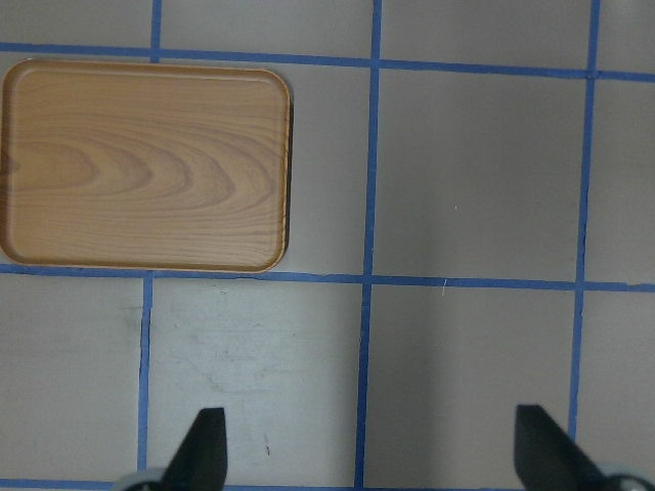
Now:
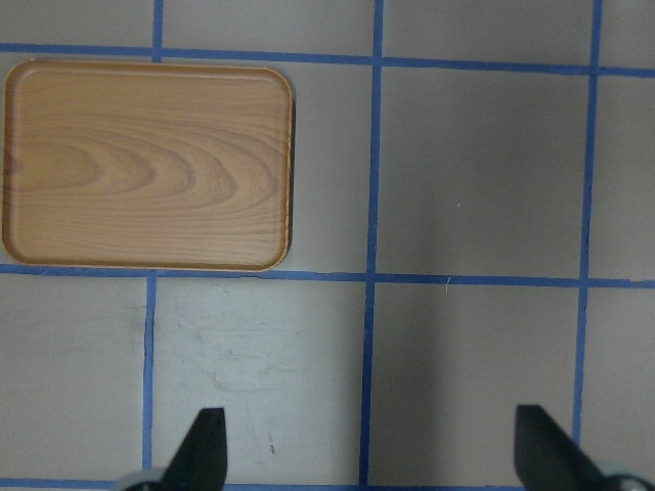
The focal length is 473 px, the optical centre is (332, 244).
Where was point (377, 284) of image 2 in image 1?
[374, 286]
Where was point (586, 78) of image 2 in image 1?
[584, 81]
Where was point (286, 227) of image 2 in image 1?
[283, 228]
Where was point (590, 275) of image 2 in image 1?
[586, 278]
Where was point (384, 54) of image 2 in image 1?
[382, 56]
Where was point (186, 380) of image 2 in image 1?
[182, 381]
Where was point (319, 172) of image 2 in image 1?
[317, 173]
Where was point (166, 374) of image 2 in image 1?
[162, 375]
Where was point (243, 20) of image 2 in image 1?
[241, 22]
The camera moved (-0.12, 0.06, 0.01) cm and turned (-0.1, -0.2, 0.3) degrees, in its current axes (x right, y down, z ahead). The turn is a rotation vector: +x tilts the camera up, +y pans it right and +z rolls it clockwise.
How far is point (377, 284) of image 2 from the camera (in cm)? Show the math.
Match in image 1: (374, 286)
Lens distortion: small
Without the rotation = (374, 286) rotated by (0.1, 0.2, -0.3) degrees = (376, 285)
Shift in x = 376 - 377 = -1 px, too small to triangulate
Estimated depth ≈ 53.2 cm
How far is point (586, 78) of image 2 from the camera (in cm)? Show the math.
Match in image 1: (584, 81)
Lens distortion: small
Without the rotation = (584, 81) rotated by (0.1, 0.2, -0.3) degrees = (585, 78)
Shift in x = 585 - 586 = -1 px, too small to triangulate
Estimated depth ≈ 53.5 cm
